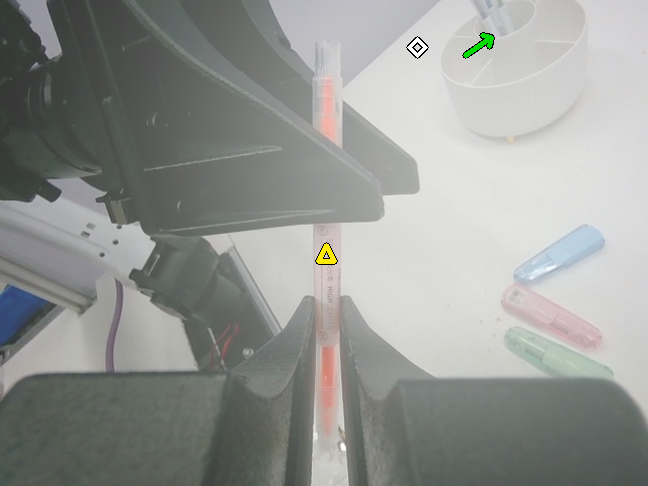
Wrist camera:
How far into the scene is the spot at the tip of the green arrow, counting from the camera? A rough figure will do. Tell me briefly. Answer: The depth is 44 cm.
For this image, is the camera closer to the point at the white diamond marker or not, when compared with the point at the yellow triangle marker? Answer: No
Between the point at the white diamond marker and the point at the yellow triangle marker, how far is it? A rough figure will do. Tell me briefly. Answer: Roughly 64 cm.
